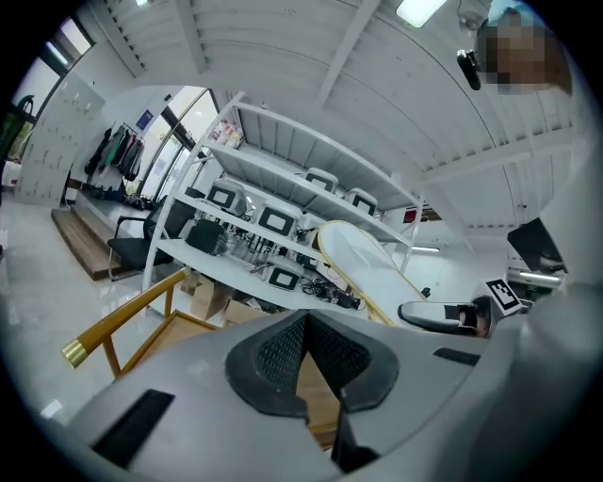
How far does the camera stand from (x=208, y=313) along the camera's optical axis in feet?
2.99

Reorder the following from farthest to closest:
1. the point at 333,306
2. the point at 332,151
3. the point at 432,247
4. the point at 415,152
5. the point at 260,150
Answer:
the point at 432,247 > the point at 415,152 > the point at 260,150 > the point at 333,306 > the point at 332,151

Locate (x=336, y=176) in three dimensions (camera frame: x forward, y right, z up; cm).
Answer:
(144.3, 33.7, 70.0)

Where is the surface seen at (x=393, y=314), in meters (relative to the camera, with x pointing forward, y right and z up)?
(0.165, 0.120, -0.101)

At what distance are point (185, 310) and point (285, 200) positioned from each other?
1.39m

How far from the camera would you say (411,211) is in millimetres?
4435

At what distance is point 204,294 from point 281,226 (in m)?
0.76

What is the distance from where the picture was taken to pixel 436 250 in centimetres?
377.7

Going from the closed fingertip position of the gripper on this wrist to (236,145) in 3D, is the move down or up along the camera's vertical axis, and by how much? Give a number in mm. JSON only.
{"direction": "up", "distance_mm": 776}

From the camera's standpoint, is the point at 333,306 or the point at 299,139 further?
the point at 333,306

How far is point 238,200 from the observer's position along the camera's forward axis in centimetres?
105.8

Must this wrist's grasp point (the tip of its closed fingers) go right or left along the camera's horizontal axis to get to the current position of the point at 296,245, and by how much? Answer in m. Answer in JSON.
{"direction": "left", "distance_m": 0.068}

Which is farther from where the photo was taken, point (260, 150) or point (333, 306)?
point (260, 150)

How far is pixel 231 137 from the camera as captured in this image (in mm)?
849

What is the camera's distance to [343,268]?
23.4cm

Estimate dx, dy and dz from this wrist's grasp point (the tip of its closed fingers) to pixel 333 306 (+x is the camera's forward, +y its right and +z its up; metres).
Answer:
(1.154, 0.251, -0.562)

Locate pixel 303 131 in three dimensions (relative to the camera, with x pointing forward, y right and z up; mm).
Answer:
(927, -13, 837)

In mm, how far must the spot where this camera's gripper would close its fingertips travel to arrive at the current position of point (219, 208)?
1104

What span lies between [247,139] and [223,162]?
18.80 inches

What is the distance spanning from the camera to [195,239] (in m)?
1.01

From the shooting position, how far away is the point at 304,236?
1193 millimetres

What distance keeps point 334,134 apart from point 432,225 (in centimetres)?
407.9

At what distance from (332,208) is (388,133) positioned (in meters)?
1.56

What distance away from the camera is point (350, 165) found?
1163mm

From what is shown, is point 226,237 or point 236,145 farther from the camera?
point 226,237

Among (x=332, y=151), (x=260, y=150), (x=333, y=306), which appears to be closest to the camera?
(x=332, y=151)

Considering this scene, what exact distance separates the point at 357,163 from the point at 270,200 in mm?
800
